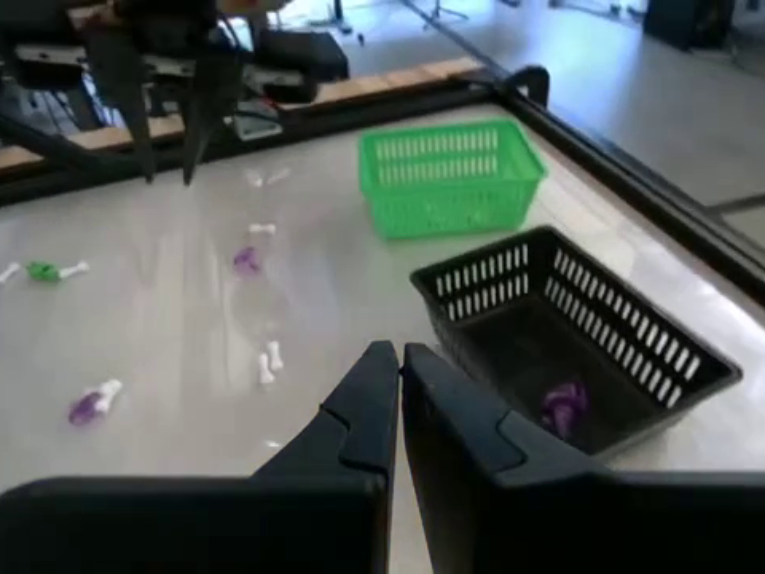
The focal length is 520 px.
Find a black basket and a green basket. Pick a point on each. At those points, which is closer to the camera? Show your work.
Black basket: at (544, 326), depth ≈ 35.8 cm
Green basket: at (459, 200), depth ≈ 42.7 cm
Compare the depths: 35.8 < 42.7
Closer to the camera: black basket
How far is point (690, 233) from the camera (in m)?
0.408
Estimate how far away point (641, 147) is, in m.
2.186
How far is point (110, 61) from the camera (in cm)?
29.4
